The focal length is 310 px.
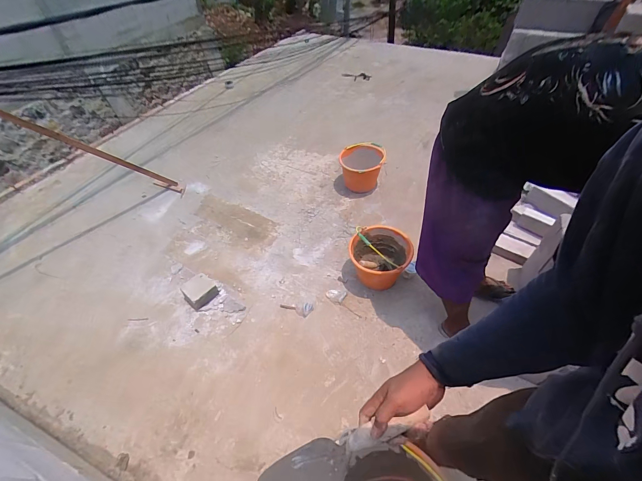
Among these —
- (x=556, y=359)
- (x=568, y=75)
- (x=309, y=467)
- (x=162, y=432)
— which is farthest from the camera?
(x=162, y=432)

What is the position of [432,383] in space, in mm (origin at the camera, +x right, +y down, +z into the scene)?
(173, 223, 481)

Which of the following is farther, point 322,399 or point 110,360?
point 110,360

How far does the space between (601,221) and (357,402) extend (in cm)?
116.7

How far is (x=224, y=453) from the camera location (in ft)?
3.639

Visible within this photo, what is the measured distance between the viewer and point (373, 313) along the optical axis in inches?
58.23

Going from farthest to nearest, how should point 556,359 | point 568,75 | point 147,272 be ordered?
point 147,272, point 568,75, point 556,359

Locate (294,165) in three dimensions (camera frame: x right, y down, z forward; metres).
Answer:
(-0.202, -0.559, 2.307)

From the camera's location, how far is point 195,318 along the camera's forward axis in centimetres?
147.7

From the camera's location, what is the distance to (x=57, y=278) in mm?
1638

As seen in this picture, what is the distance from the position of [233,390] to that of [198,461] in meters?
0.252

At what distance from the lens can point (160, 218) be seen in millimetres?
1928

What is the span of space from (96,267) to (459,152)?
182.2 cm

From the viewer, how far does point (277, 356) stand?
1.343 m

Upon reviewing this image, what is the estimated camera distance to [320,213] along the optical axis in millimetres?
1974

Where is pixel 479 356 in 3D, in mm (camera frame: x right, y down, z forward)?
(237, 174, 462)

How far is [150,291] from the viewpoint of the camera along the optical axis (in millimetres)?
1582

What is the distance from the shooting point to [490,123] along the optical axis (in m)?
0.721

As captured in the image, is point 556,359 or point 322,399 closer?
point 556,359

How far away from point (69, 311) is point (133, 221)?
60.4 centimetres

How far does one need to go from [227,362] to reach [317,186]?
1.270 metres

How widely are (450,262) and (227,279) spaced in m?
1.117

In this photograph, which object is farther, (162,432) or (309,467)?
(162,432)
